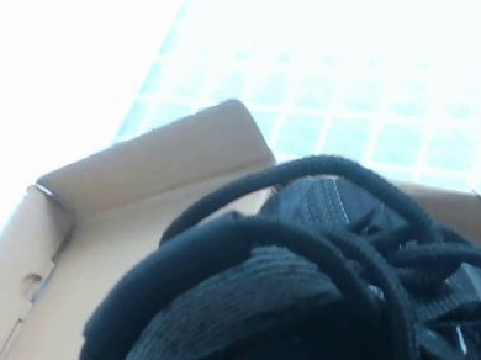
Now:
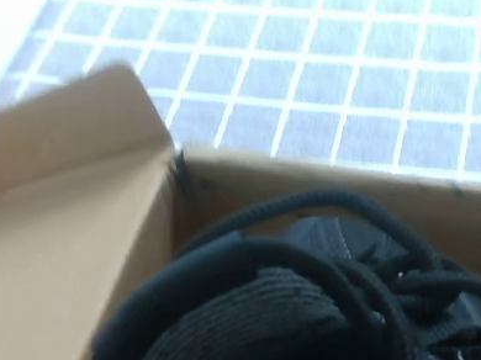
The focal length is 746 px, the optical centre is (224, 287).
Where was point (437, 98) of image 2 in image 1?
out of view
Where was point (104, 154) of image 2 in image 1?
[221, 171]
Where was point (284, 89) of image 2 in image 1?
[380, 102]
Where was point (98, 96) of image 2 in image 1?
[217, 127]
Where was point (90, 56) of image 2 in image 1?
[210, 77]
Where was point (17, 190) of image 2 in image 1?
[152, 199]
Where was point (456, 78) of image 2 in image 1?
out of view
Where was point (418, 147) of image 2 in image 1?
out of view
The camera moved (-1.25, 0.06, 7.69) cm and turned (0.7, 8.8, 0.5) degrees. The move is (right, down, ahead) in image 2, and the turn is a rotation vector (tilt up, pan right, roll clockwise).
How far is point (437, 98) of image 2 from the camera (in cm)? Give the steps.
Match in image 1: out of view, so can't triangulate
Estimated depth ≈ 49.2 cm
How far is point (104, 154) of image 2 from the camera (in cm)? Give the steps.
Match in image 1: (221, 171)
Lens distortion: small
Without the rotation = (221, 171) rotated by (-0.7, -8.8, -0.5) degrees = (105, 179)
Parallax in y = 179 - 154 = 25 px
Pixels from centre = 179 - 287 = -108 px
Depth = (focal length × move down - pixels from centre × move ahead) / parallax = (746 × 0.06 - (-108) × 7.69) / 25 = (44.76 - (-830.52)) / 25 = 875.28 / 25 = 35.0 cm
